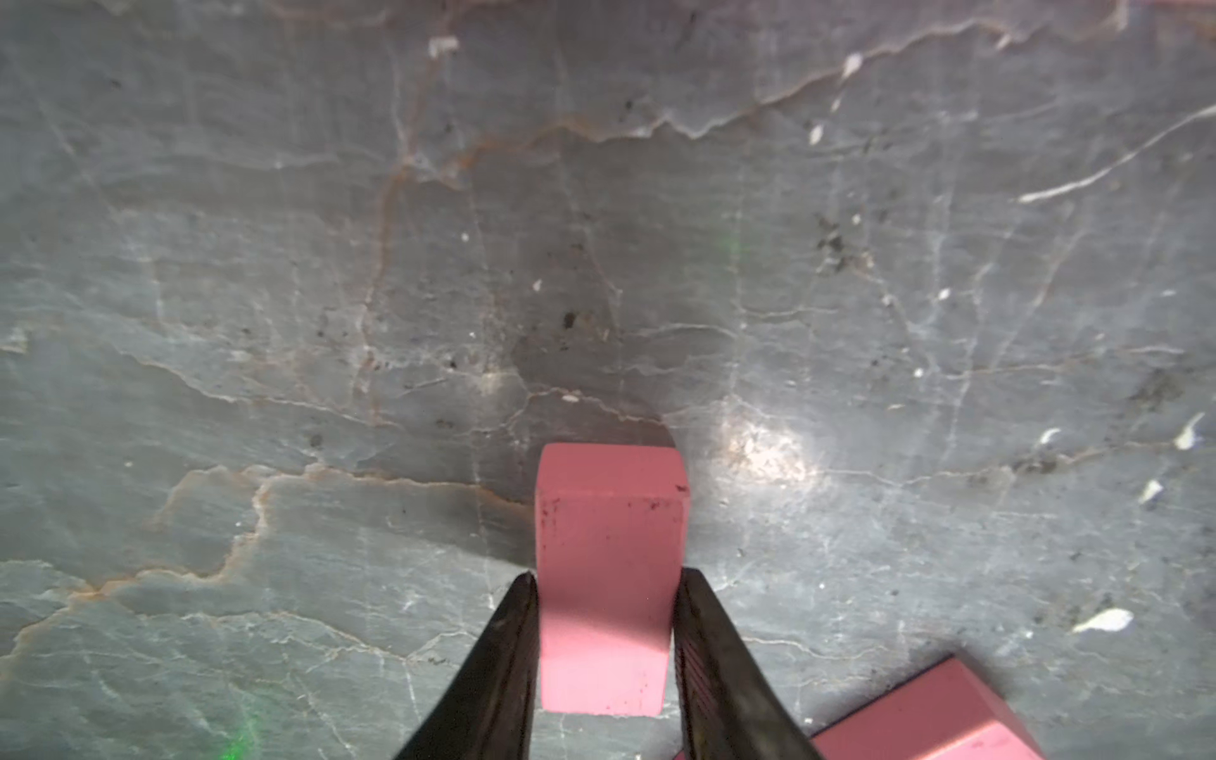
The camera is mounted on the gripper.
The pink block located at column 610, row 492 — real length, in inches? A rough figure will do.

2 in.

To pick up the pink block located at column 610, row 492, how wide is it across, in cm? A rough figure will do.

3 cm.

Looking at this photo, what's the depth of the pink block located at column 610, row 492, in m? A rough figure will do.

0.08 m.

